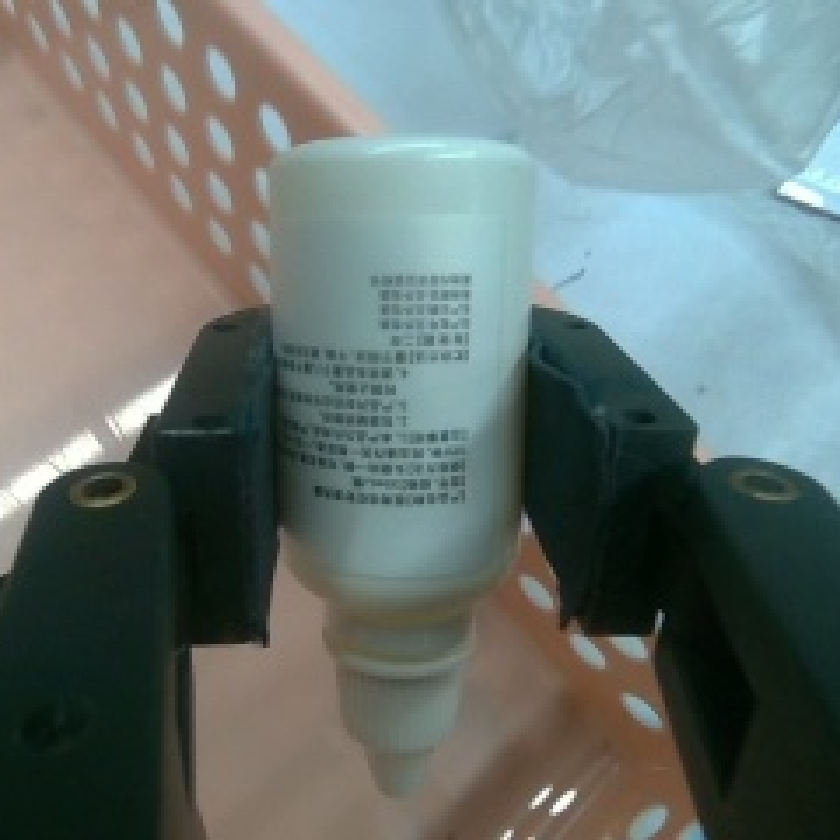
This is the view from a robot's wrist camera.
would the plastic bag at (x=677, y=96) travel farther from the camera or closer to it on its way to the white bottle?
Answer:
closer
Looking at this image, is the plastic bag at (x=677, y=96) placed to the right or the left of the white bottle?
Answer:
right
Does the white bottle span more than 20 mm in width?
Answer:
yes
